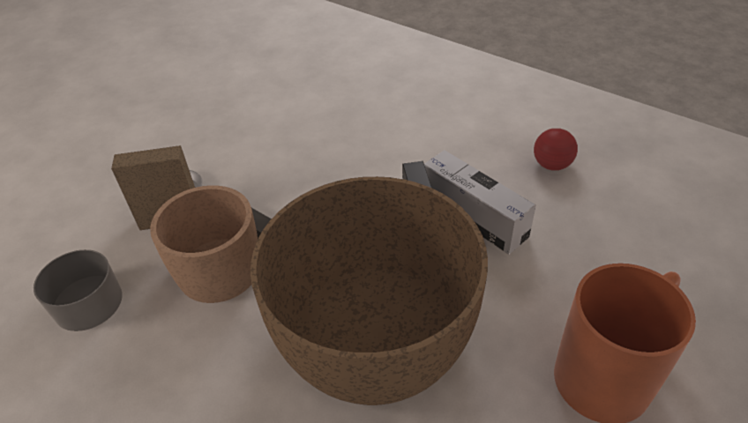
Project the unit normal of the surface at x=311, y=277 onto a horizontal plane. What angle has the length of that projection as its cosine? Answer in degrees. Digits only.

20

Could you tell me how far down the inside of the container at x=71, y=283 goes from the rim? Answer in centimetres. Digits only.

3.4

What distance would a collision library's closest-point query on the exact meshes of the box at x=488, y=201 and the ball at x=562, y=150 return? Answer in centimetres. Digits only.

7.9

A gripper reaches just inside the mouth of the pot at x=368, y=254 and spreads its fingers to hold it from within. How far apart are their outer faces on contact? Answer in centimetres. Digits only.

16.1

